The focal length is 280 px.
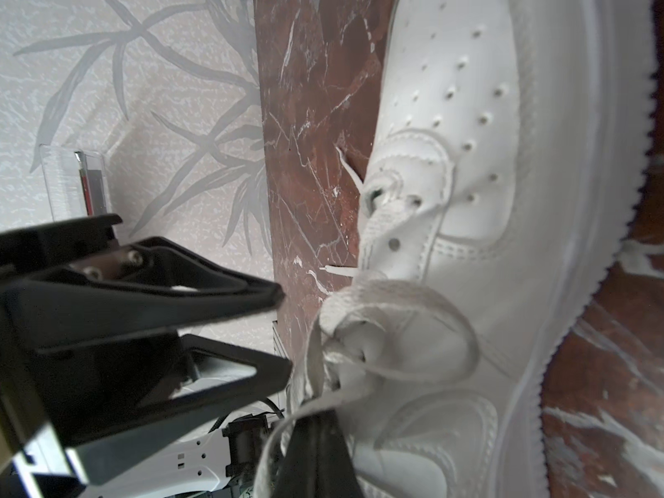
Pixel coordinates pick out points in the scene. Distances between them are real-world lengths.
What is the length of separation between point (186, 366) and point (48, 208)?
0.647 meters

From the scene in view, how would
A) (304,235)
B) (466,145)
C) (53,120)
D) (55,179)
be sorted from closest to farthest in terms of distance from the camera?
(466,145) < (304,235) < (55,179) < (53,120)

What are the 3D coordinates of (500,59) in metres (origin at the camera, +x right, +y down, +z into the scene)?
(0.042, -0.044, 0.073)

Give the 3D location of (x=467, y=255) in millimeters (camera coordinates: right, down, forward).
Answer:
(37, 2, 81)

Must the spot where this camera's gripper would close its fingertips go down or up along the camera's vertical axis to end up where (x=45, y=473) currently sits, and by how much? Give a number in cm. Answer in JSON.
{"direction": "down", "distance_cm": 2.6}

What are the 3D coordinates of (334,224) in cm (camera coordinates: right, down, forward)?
(0.2, -2.5, 30.6)

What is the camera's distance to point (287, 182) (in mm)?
461

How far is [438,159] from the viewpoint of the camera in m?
0.078

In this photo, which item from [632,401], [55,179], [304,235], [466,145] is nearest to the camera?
[466,145]

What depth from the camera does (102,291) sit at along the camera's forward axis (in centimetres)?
8.5

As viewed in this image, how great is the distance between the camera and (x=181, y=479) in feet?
1.141

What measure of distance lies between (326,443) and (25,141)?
75.8cm

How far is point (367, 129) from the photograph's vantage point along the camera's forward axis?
0.739 ft

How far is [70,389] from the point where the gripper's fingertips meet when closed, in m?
0.087

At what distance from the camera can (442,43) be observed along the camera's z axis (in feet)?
0.270

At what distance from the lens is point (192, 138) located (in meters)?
0.604

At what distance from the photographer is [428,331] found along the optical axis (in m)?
0.086

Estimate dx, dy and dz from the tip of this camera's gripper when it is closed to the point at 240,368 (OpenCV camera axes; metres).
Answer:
(-0.034, -0.001, 0.030)

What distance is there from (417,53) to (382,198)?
4.3 centimetres

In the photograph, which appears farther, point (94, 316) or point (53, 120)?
point (53, 120)

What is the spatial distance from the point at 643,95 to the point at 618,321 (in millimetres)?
65

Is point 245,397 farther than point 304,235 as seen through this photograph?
No

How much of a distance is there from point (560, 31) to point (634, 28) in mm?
23

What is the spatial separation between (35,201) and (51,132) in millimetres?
131

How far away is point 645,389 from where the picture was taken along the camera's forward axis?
3.79 inches

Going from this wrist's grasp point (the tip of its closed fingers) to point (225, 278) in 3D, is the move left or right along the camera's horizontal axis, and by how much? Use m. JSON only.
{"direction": "left", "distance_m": 0.038}
